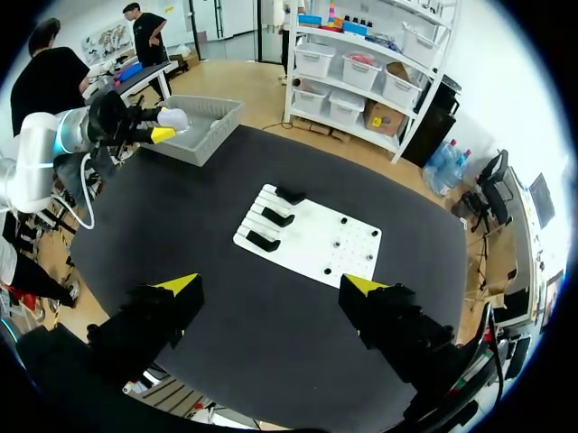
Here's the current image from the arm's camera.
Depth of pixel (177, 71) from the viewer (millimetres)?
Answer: I'd say 2595 mm.
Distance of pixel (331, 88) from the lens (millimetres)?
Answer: 1469 mm from the camera.
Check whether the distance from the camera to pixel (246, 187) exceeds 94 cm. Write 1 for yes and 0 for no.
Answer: 0
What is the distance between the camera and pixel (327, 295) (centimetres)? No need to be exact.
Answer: 33 cm or so.
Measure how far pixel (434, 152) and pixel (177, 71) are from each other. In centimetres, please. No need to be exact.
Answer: The distance is about 428 cm.
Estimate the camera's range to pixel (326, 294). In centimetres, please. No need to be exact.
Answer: It's roughly 33 cm from the lens.
